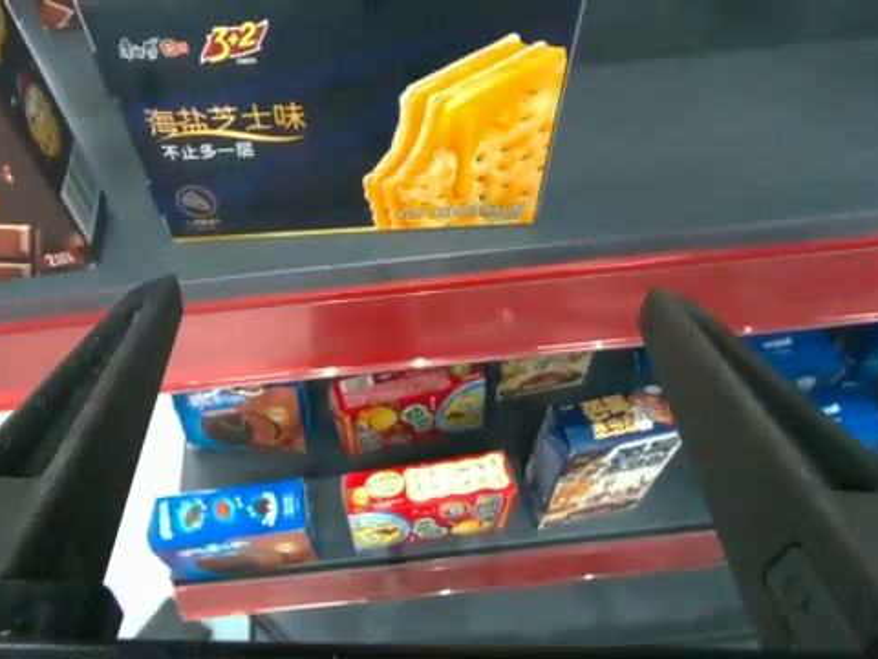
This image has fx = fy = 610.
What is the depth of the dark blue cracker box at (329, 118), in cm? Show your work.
Real size ≈ 14.9 cm
Edges: (125, 118), (556, 118)
Size in the image = 556 - 125 = 431 px
Depth = focal length · real size / size in the image = 610 · 14.9 / 431 = 21.1 cm
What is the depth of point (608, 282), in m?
0.242
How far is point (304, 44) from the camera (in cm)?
18.4
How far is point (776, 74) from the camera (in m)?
0.320
